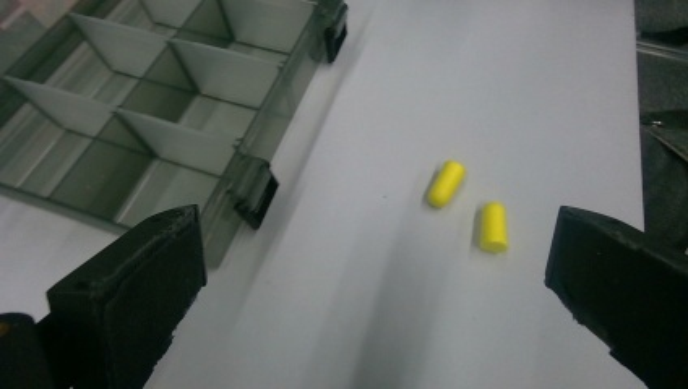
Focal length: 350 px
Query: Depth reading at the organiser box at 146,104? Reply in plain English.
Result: The depth of the organiser box at 146,104 is 17.8 cm.
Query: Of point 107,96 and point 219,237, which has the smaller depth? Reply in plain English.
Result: Between point 107,96 and point 219,237, the lens is nearest to point 219,237.
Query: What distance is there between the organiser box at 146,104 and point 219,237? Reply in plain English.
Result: Point 219,237 lies at a distance from the organiser box at 146,104 of about 8.2 cm.
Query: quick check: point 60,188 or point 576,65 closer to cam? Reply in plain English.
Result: Of point 60,188 and point 576,65, the lower depth value goes to point 60,188.
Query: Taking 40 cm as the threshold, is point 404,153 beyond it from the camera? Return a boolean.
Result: false
